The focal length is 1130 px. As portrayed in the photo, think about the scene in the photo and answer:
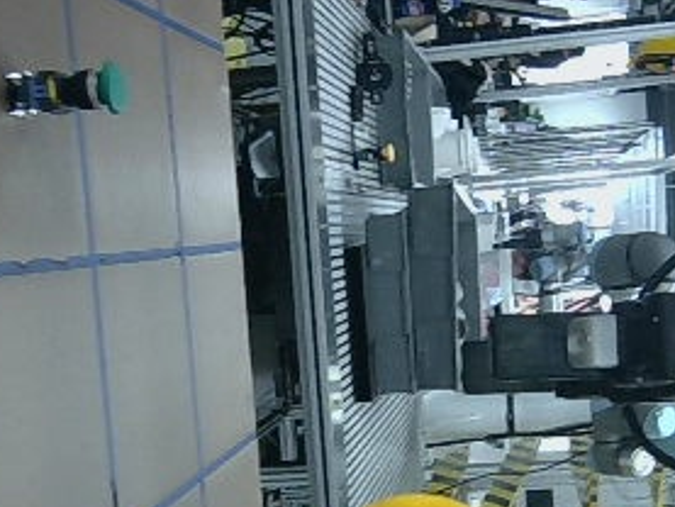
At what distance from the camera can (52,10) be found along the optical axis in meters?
0.924

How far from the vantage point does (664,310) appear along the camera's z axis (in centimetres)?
35.7

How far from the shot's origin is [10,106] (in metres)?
0.834

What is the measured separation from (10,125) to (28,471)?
0.819ft

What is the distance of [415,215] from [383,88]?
45.5 centimetres

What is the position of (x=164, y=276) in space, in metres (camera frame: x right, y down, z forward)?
(-0.171, 0.024, 1.127)

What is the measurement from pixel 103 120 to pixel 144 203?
0.111 meters

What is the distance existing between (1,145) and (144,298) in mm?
284

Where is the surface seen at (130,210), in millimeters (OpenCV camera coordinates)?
(-190, -38, 1051)

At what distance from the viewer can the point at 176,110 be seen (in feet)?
3.953

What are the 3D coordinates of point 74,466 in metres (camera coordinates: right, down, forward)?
(-0.208, 0.168, 0.885)

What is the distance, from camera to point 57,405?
2.839 ft

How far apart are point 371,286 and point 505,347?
69.16 inches

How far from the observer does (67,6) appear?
3.128 ft

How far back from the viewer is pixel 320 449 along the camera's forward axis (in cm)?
193.3

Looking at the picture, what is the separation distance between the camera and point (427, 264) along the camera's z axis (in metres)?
2.126

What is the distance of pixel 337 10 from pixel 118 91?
1434 mm

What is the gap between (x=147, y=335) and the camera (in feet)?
3.500
